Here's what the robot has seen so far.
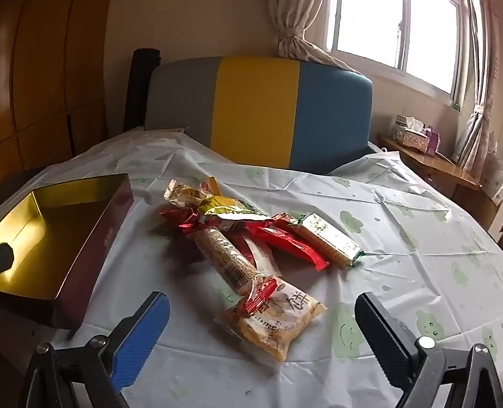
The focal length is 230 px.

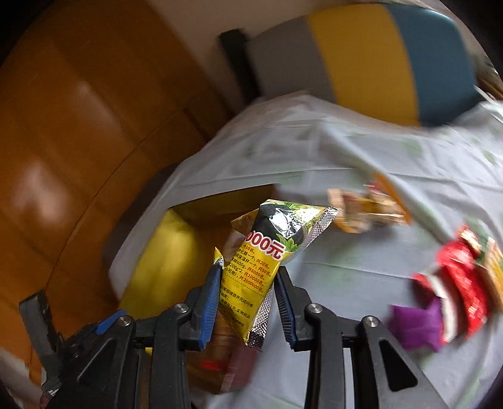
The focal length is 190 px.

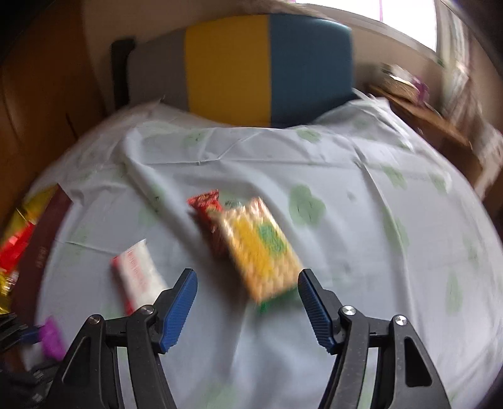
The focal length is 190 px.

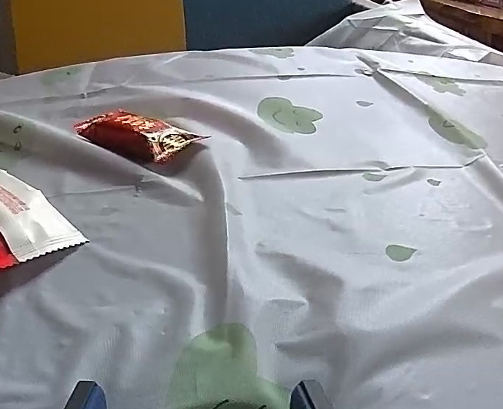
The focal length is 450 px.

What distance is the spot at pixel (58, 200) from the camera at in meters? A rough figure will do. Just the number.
0.21
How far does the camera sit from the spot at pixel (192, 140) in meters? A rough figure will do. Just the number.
0.25
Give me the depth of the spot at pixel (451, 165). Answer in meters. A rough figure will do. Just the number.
0.25
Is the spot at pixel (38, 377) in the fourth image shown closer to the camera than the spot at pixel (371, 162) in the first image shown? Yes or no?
Yes.
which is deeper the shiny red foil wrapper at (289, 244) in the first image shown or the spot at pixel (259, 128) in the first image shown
spot at pixel (259, 128) in the first image shown
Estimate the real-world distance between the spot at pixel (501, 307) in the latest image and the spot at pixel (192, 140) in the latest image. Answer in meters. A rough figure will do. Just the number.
0.18
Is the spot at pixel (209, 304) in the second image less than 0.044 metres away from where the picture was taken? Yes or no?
No.
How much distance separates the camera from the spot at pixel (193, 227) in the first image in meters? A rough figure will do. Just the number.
0.26
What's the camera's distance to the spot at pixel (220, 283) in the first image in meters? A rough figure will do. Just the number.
0.24
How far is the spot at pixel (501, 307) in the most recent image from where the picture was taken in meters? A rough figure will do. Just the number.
0.15
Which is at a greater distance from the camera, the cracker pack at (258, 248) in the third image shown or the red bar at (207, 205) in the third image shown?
red bar
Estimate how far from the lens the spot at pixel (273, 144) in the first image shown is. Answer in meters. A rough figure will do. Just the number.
1.02
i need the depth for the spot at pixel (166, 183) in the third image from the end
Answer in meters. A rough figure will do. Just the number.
0.70
